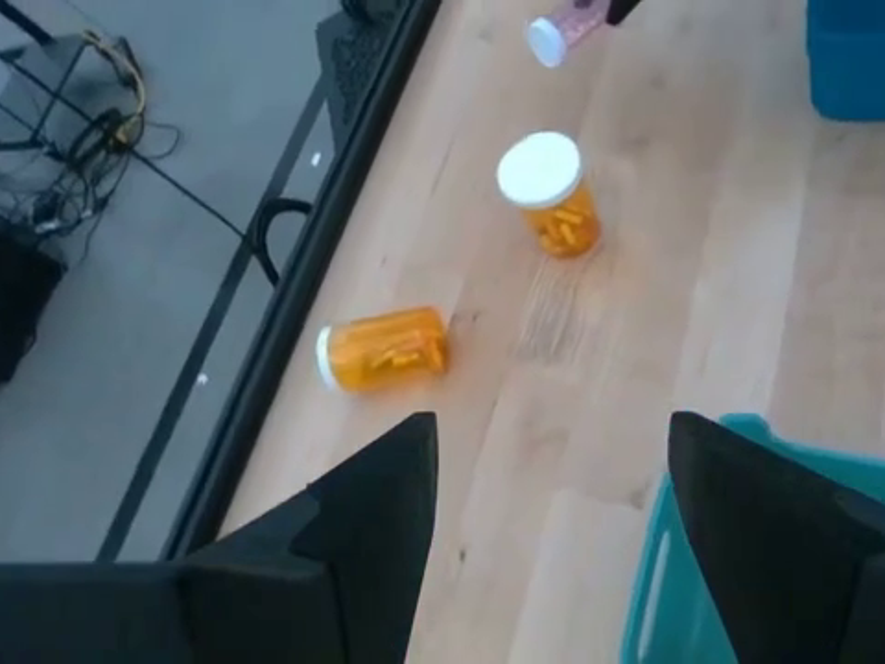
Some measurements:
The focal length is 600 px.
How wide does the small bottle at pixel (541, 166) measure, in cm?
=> 3.8 centimeters
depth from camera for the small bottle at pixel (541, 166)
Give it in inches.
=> 12.1 inches
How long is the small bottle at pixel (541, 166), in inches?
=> 2.9 inches
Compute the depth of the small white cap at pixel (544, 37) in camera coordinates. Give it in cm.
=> 32.8 centimeters
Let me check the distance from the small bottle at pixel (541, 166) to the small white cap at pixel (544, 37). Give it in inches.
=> 3.2 inches
